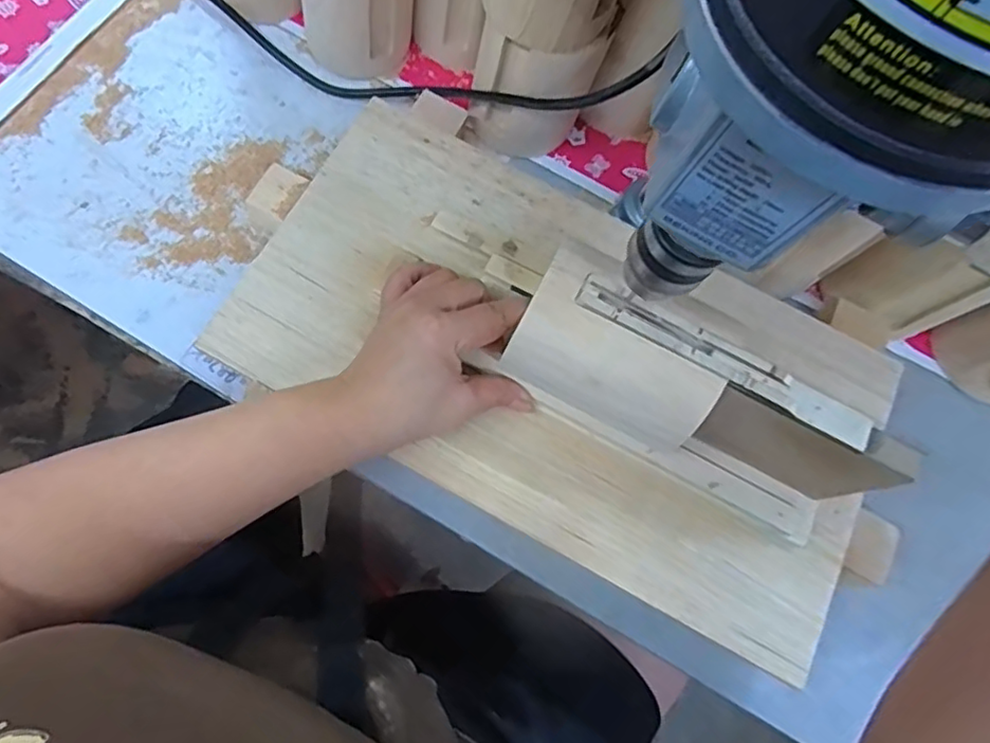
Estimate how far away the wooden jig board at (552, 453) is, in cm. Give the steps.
Edges: (288, 212), (853, 535)
True size ~ 35.6 cm
Size in the image = sqrt((853 - 288)**2 + (535 - 212)**2) = 651 px
Focal length ~ 640 px
Depth = focal length * true size / size in the image = 640 * 35.6 / 651 = 35.0 cm
